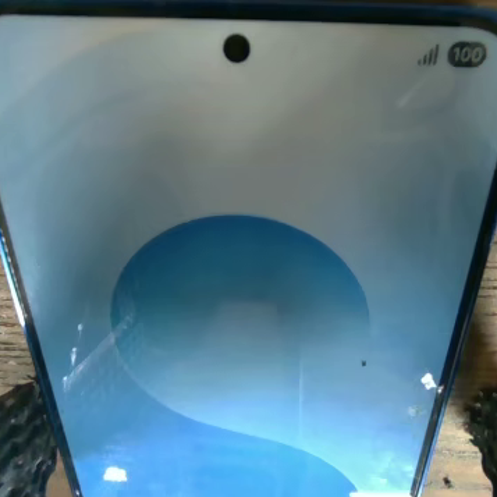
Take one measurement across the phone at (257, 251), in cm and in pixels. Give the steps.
Real size ≈ 7.7 cm
Endpoints: (0, 251), (487, 251)
Size in the image = 487 - 0 = 487 px
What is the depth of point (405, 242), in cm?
6.9
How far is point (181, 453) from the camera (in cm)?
9.1
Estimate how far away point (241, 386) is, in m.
0.083
